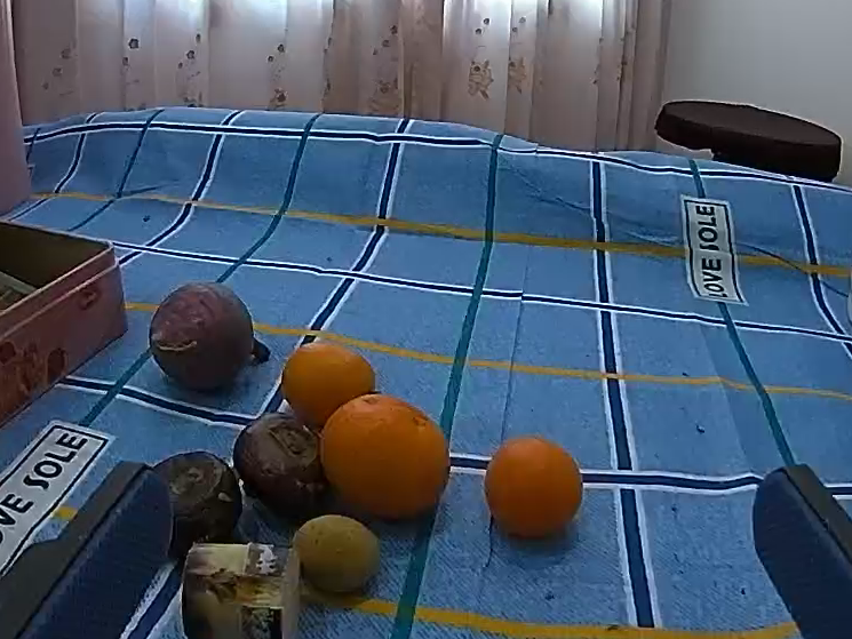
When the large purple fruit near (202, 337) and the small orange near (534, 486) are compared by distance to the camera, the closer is the small orange.
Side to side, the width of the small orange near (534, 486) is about three centimetres.
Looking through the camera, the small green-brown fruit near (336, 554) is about twenty centimetres away.
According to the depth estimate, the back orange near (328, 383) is twenty-eight centimetres from the camera.
